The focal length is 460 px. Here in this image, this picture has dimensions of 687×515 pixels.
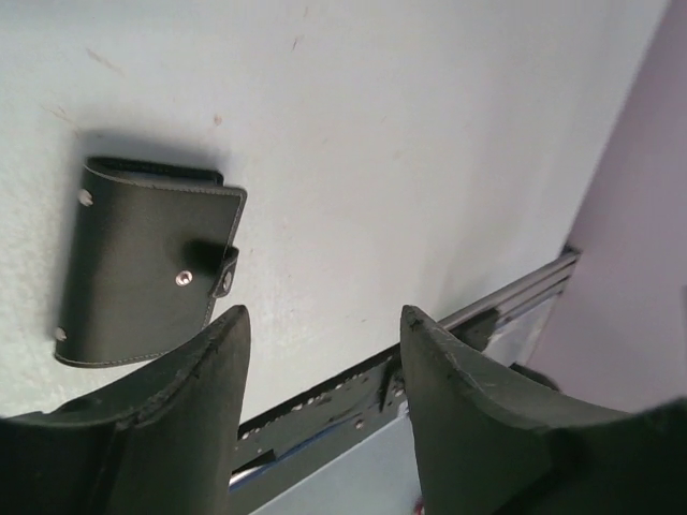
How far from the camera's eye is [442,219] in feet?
1.370

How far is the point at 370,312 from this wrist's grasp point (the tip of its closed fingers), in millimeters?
270

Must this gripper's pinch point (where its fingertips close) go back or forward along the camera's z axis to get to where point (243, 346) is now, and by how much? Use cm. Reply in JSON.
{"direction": "back", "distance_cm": 1.8}

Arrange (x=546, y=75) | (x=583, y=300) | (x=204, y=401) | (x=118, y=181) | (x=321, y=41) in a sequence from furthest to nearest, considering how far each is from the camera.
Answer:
(x=583, y=300)
(x=546, y=75)
(x=321, y=41)
(x=118, y=181)
(x=204, y=401)

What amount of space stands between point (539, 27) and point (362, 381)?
351 mm

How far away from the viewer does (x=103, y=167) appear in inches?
7.81

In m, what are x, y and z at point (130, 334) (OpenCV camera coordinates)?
(-0.110, 0.040, 0.234)

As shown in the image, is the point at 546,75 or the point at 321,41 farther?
the point at 546,75

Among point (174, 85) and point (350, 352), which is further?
point (350, 352)

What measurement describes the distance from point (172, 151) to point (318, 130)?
3.56 inches

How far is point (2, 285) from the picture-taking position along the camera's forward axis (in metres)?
0.202

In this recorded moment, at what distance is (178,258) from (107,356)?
0.063 meters

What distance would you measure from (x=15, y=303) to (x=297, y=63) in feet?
0.603

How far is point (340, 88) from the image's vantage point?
0.273 meters

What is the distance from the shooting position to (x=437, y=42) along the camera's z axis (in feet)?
1.004

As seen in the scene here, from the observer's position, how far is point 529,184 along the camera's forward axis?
0.494 metres

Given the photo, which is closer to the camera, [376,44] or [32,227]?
[32,227]

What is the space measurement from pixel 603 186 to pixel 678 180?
89 millimetres

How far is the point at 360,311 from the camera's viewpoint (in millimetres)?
404

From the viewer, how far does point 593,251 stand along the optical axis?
0.697 m

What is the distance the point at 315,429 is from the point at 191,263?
10.67 inches

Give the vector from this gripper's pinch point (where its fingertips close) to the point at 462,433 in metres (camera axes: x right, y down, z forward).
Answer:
(0.026, 0.011, -0.071)

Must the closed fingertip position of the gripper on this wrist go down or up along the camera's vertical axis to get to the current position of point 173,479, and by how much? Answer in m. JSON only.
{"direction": "down", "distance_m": 0.017}

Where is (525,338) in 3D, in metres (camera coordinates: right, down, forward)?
(0.293, 0.131, 0.753)

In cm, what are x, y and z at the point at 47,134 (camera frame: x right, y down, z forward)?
(-12.3, -5.1, 18.6)

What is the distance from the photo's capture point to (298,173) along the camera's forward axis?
0.929ft

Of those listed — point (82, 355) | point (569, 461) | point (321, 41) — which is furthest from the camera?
point (321, 41)
